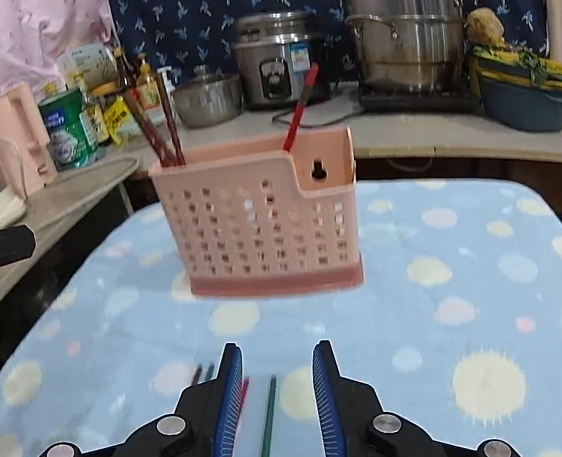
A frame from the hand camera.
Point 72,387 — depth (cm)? 29.8 centimetres
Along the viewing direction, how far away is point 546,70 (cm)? 51.9 centimetres
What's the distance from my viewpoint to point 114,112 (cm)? 99.1 centimetres
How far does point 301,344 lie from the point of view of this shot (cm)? 30.9 centimetres
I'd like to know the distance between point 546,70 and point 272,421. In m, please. 0.737 metres
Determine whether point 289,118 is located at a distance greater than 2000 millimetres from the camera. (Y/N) N
